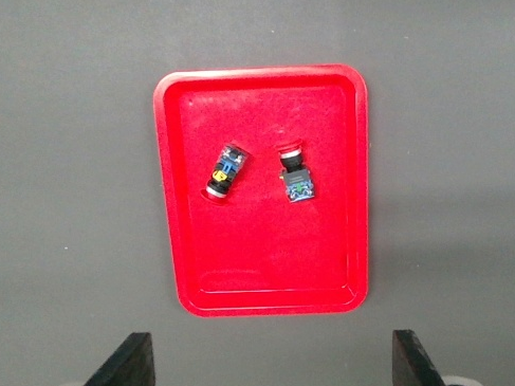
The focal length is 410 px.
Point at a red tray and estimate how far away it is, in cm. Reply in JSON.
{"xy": [256, 252], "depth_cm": 58.2}
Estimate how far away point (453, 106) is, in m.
0.53
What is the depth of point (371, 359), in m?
0.63
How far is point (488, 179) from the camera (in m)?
0.56
